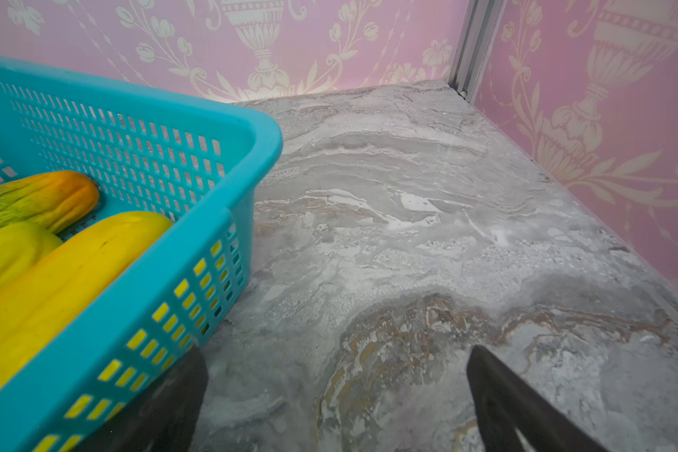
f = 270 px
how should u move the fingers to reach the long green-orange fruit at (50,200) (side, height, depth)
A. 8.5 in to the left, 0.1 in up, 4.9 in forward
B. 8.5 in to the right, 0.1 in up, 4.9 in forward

A

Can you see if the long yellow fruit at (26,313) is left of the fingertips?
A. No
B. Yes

B

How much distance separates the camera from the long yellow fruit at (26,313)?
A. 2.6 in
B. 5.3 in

B

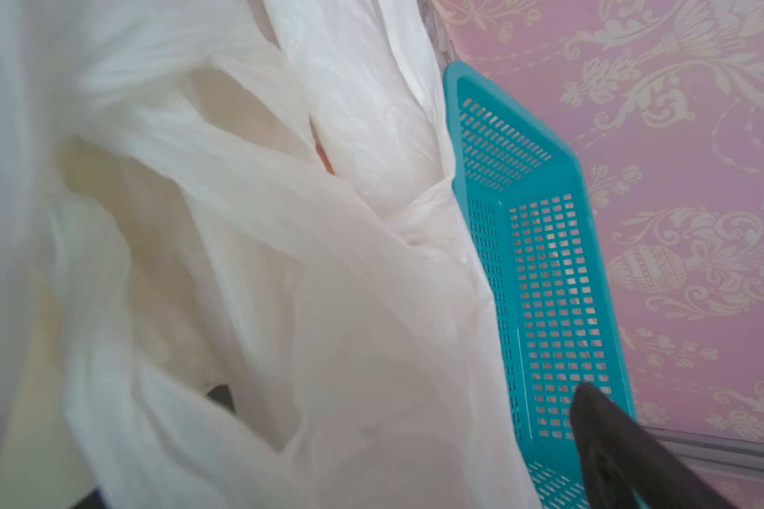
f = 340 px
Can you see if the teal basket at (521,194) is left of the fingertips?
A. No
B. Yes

A

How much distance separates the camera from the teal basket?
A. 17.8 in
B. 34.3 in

A

